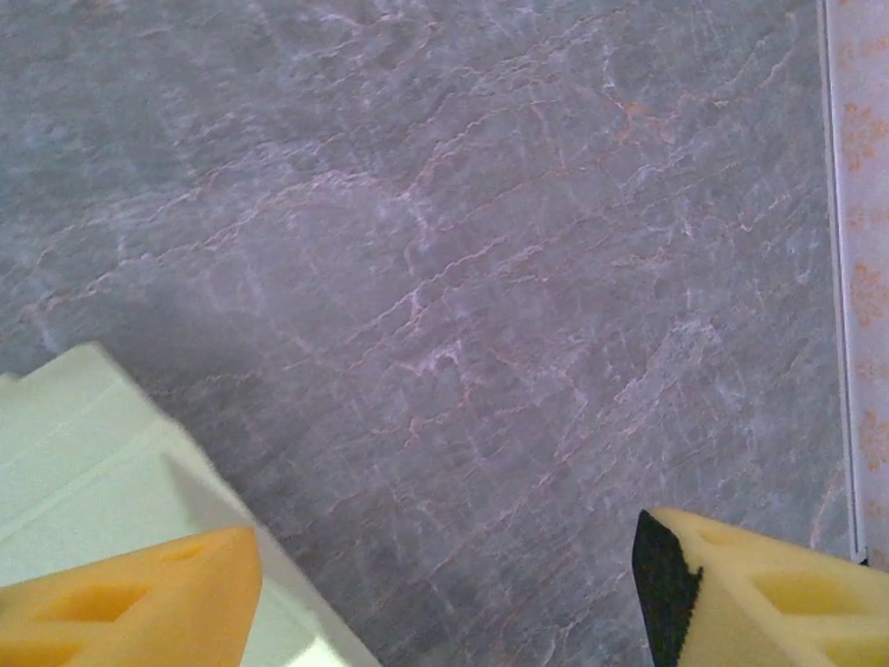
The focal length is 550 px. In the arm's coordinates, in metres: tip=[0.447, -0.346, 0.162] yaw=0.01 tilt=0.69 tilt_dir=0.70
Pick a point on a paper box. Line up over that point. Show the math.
Paper box: pixel (84, 445)
Where the gripper would land: (255, 415)
Gap right in the image ≈ -0.056 m
Gap up in the image ≈ 0.006 m, ignoring height (the point only appears below the landing spot because of the viewpoint)
Image right, in the arm's axes = (cos(yaw), sin(yaw)) = (cos(0.01), sin(0.01)) = (1.000, 0.010)
Image up, in the arm's axes = (-sin(yaw), cos(yaw)) = (-0.010, 1.000)
Move = gap right × image right + gap up × image up = -0.056 × (1.000, 0.010) + 0.006 × (-0.010, 1.000) = (-0.056, 0.005) m
Goal = tip + move = (0.447, -0.346) + (-0.056, 0.005) = (0.391, -0.341) m
Length of the move = √((-0.056)² + 0.005²) = 0.056 m
Lined up to begin with (within 0.02 m)? 0.056 ≥ 0.02, so no
